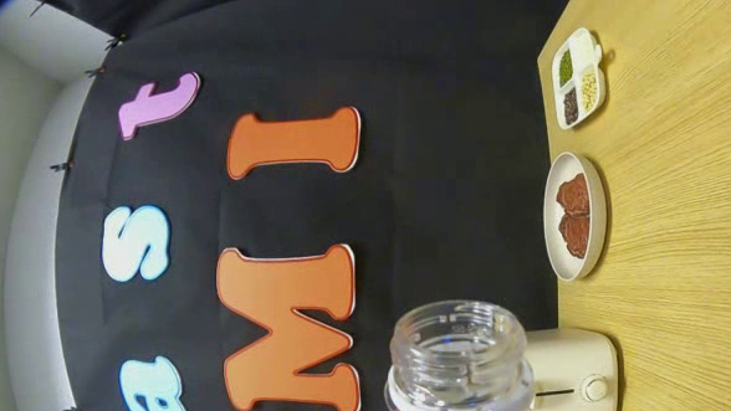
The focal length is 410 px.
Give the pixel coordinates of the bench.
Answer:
(730,27)

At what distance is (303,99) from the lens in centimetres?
80.6

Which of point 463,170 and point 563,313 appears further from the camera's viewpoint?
point 463,170

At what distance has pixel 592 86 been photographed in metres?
0.434

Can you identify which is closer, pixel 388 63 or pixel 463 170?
pixel 463 170

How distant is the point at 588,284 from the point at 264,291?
534mm

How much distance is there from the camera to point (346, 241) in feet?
2.304

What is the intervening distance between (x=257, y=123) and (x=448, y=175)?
405 mm

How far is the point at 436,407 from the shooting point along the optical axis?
69 mm

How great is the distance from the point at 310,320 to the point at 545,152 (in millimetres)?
537

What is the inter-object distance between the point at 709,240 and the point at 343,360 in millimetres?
591

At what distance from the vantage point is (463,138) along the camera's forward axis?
0.717 meters

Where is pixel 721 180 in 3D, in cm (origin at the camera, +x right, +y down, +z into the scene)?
(24.5, -4.1, 21.1)

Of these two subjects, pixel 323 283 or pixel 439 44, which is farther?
pixel 439 44

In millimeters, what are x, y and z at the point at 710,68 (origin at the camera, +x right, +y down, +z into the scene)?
(245, -149, 217)

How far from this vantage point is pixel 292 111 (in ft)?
2.634

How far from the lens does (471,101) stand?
2.414ft

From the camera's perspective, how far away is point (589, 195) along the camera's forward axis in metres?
0.410

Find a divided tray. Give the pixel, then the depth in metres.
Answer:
(578, 78), 0.481 metres
